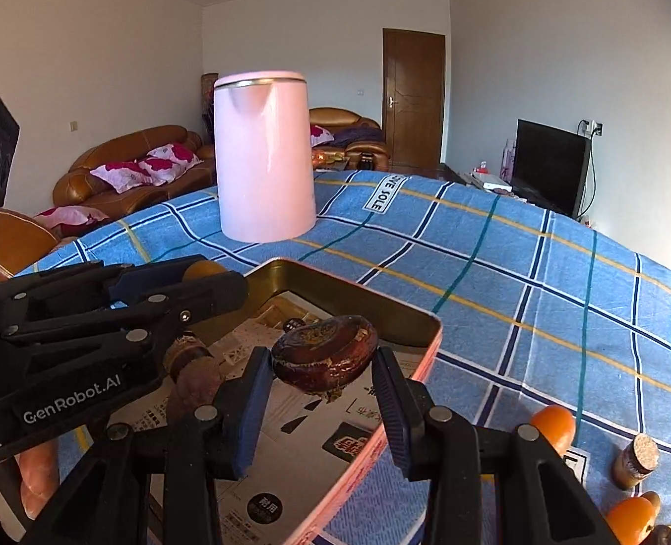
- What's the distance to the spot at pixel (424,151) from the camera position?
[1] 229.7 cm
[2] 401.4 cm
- [2] 401.4 cm
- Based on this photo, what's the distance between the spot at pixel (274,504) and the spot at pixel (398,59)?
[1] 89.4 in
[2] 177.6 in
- [2] 177.6 in
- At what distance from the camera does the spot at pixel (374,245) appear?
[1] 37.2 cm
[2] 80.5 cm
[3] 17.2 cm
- [1] 37.2 cm
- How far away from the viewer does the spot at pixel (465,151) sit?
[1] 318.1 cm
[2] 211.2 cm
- [1] 318.1 cm
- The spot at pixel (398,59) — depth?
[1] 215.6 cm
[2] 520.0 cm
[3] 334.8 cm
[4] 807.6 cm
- [3] 334.8 cm
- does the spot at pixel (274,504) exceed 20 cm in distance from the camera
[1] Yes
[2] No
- [2] No
